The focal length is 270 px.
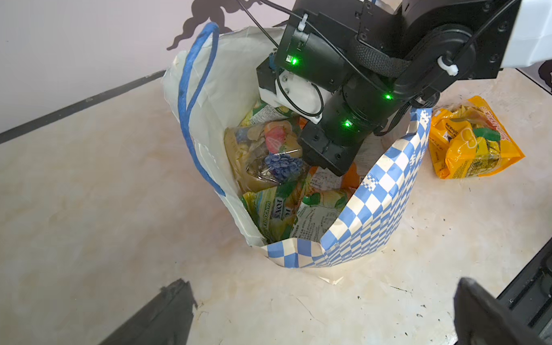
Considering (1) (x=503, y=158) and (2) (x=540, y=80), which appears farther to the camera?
(2) (x=540, y=80)

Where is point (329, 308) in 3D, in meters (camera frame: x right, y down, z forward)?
(0.084, 0.187, 0.416)

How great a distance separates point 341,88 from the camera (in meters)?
0.259

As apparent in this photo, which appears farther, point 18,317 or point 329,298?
point 18,317

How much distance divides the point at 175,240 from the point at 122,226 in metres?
0.096

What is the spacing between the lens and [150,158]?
56.2 centimetres

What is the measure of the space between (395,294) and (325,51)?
1.194 feet

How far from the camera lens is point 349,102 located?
249 millimetres

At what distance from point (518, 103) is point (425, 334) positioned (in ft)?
1.673

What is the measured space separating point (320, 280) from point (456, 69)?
13.94 inches

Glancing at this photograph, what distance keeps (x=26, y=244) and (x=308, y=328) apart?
463mm

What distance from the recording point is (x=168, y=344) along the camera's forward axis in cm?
9.6

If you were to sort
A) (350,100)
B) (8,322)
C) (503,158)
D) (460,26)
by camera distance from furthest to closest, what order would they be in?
(8,322)
(503,158)
(350,100)
(460,26)

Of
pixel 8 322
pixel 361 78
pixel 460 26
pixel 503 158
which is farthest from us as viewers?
pixel 8 322

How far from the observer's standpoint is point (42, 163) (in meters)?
0.581

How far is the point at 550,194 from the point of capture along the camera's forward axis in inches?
17.16

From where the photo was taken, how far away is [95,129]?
606mm

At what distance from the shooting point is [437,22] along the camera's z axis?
154 mm

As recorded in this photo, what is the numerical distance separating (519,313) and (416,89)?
41.2 centimetres

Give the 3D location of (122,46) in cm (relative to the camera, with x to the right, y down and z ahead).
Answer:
(-32.0, -25.5, 61.4)

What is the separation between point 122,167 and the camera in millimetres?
560

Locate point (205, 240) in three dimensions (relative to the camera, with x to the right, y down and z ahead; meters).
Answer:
(-0.110, 0.101, 0.482)

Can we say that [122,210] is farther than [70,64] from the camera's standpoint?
No
